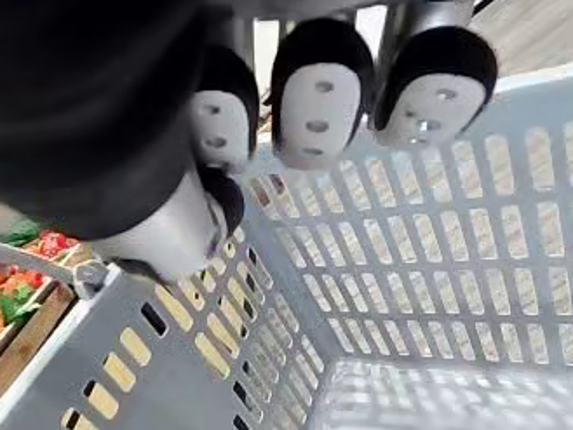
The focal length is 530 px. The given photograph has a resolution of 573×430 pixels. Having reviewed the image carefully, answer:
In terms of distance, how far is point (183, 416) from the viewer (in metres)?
0.28

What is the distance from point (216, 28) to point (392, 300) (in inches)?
11.19

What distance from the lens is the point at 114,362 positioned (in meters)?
0.24

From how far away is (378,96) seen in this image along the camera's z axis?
108 millimetres

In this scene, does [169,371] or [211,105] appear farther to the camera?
[169,371]

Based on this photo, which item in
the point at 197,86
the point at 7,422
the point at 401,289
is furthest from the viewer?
the point at 401,289

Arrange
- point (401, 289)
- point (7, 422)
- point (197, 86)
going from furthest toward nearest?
1. point (401, 289)
2. point (7, 422)
3. point (197, 86)

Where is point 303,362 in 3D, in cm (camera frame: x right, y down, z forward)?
(1.1, 9.9, 36.8)

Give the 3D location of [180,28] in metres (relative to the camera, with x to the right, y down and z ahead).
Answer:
(-0.013, -0.022, 0.060)

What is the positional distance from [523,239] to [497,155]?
46 mm

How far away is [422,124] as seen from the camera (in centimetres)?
10.8

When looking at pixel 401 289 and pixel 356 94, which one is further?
pixel 401 289

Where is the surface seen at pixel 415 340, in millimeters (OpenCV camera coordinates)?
(81, 80, 359)

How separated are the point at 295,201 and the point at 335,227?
0.03 metres

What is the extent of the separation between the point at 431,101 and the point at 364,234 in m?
0.21

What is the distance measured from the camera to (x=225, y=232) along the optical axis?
11.6cm

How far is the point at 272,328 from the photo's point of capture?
343mm

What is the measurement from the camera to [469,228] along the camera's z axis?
28.1 cm

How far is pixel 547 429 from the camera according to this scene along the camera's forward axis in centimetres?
31.6

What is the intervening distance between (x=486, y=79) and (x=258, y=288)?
0.25 m

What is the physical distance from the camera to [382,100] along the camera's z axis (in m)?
0.11

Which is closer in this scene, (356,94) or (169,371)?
(356,94)

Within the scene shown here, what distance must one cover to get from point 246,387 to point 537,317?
167 mm
